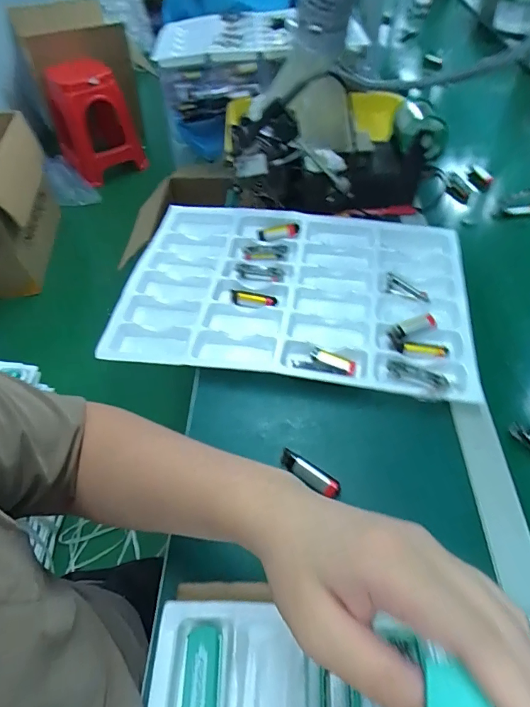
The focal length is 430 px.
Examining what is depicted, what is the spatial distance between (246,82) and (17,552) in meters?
1.088

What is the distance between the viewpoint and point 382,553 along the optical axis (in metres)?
0.182

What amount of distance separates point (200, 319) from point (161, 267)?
0.466 feet

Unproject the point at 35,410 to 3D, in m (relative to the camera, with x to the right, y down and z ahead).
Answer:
(-0.164, 0.041, 0.306)

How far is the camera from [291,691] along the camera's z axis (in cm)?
32.4

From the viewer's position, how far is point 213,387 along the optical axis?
519 mm

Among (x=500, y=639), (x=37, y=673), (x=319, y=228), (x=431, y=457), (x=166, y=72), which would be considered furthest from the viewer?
(x=166, y=72)

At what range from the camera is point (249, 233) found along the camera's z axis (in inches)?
26.95

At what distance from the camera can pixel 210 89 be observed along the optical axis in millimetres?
1030

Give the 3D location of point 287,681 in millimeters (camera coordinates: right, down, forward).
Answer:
(17, 251, 328)

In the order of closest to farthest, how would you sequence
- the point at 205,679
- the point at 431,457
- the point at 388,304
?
the point at 205,679
the point at 431,457
the point at 388,304

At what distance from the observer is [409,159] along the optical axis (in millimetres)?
694

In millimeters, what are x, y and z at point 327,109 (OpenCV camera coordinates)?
(94, -366, 642)

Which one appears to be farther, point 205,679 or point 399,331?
point 399,331

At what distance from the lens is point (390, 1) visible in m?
2.211

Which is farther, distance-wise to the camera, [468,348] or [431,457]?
[468,348]

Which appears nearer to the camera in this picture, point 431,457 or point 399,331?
point 431,457

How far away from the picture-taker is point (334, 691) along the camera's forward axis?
31.7cm

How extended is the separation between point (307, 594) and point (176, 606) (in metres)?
0.195

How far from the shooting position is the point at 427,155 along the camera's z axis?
0.697 metres

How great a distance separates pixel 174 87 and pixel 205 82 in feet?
0.339

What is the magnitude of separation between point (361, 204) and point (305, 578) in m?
0.677

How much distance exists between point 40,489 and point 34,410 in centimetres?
5.6
